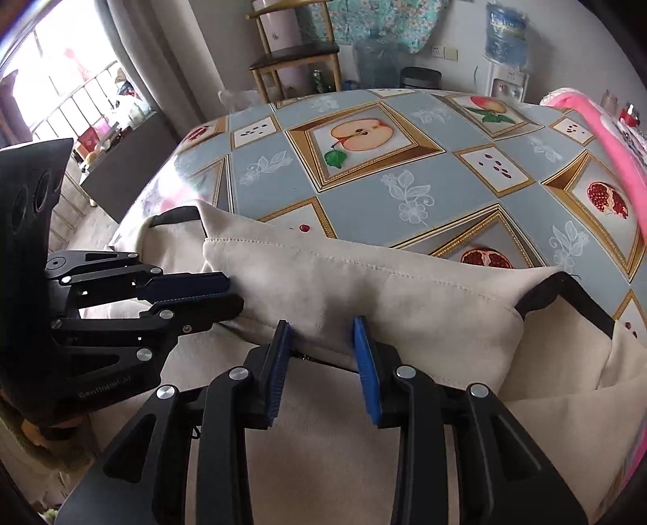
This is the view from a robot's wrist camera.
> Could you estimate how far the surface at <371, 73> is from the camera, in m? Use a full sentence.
The distance between the lens and the surface at <371, 73> is 1.140 m.
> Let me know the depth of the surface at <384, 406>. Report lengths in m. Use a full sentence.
From where the picture was taken, the surface at <384, 406> is about 0.068 m away.
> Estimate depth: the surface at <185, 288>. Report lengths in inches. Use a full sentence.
From the lens, the surface at <185, 288> is about 5.4 in away.
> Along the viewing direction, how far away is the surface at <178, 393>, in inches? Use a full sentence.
The distance from the camera to the surface at <178, 393> is 2.6 in.
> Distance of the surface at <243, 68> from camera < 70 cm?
Nope
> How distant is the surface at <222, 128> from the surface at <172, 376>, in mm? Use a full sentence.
The actual distance between the surface at <172, 376> and the surface at <222, 128> is close to 354 mm.
